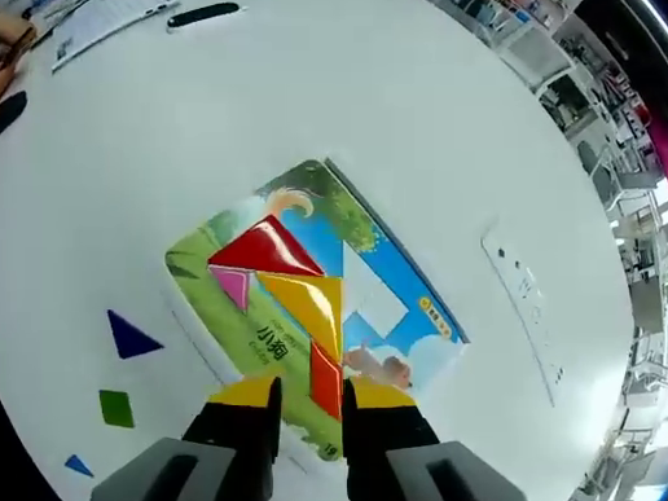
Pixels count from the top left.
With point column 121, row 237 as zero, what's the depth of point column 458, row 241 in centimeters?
roughly 9.2 cm
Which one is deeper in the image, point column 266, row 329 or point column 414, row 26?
point column 414, row 26
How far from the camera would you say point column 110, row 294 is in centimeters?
roughly 16.7 cm
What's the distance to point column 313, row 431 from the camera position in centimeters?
roughly 16.2 cm
